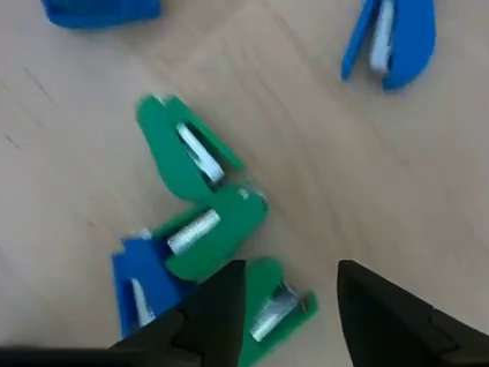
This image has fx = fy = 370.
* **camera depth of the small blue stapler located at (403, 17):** 111 mm
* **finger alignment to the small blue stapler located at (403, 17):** right: 34 mm, up: 72 mm
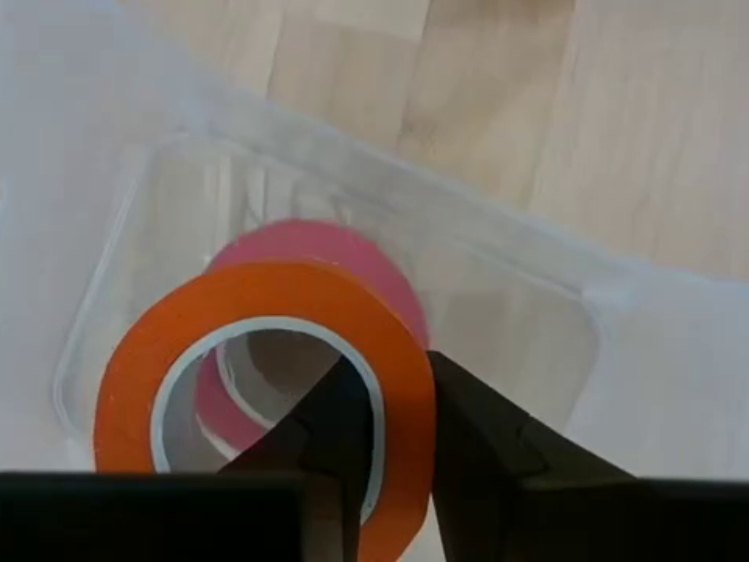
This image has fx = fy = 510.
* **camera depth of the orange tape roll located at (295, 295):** 85 mm
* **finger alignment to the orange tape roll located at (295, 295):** left: 18 mm, up: 25 mm
